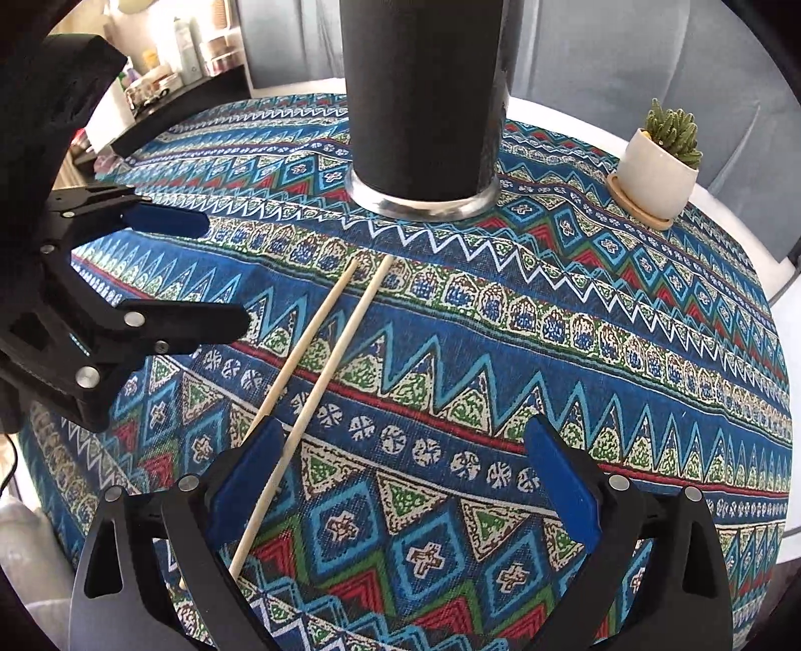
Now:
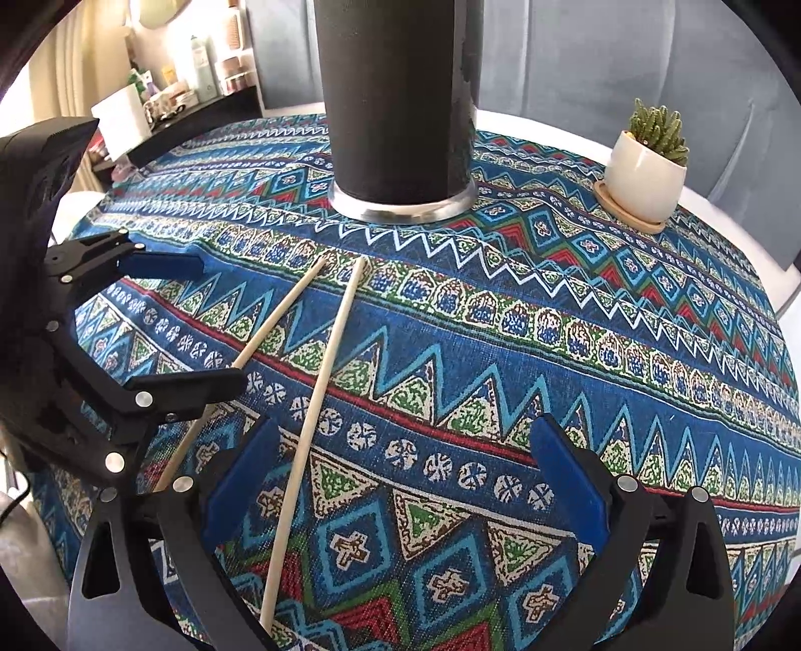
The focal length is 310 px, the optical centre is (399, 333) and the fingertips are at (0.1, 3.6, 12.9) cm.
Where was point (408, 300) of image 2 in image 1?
[453, 307]
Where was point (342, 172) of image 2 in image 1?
[365, 164]
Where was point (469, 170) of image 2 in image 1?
[494, 163]
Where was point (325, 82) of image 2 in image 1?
[347, 70]
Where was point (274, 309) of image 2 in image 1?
[312, 319]
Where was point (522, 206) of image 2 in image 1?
[547, 203]
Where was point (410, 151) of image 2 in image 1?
[443, 147]
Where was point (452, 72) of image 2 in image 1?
[493, 65]
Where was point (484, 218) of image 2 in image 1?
[514, 218]
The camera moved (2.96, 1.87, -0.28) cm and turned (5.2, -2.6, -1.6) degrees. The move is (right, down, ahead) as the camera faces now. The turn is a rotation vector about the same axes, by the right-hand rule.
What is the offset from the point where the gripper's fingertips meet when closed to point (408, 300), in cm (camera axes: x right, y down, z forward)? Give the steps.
Same point in image 1: (453, 307)
Lens distortion: small
Without the rotation = (453, 307) rotated by (-5.2, 2.6, 1.6) degrees = (468, 337)
Shift in x = 468 - 408 = 60 px
Pixels from centre = 468 - 399 = 69 px
Depth = (focal length * move right - pixels from centre * move ahead) / shift = (310 * 2.96 - 69 * (-0.28)) / 60 = (917.6 - (-19.32)) / 60 = 936.92 / 60 = 15.6 cm
Right of the camera = (x - centre x) * depth / focal length = (408 - 399) * 15.6 / 310 = 0.5 cm
Down from the camera = (y - centre y) * depth / focal length = (300 - 333) * 15.6 / 310 = -1.7 cm
Offset = (right, down, depth) - fingertips = (0.5, -1.7, 15.6) - (0.1, 3.6, 12.9) = (0.4, -5.3, 2.7) cm
Between the fingers? no
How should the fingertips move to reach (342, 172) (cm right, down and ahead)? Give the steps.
Same point in image 1: (365, 164)
Lens distortion: too large to triangulate
Depth ~ 19.3 cm
Right of the camera ~ -4.0 cm
Down from the camera ~ -11.3 cm
Offset = (right, down, depth) - fingertips = (-4.0, -11.3, 19.3) - (0.1, 3.6, 12.9) = (-4.1, -14.9, 6.4) cm
Between the fingers? no
